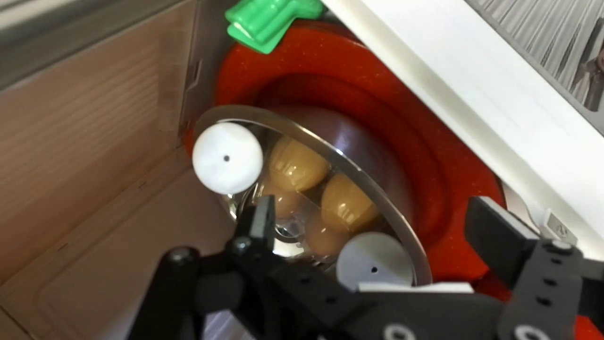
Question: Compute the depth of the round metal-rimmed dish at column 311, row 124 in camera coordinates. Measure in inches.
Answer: 7.7 inches

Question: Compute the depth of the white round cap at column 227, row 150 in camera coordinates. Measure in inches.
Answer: 8.4 inches

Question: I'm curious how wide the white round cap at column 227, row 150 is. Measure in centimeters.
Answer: 4.4 centimeters

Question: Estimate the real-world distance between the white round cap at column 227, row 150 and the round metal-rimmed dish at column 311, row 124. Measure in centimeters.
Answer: 5.5 centimeters

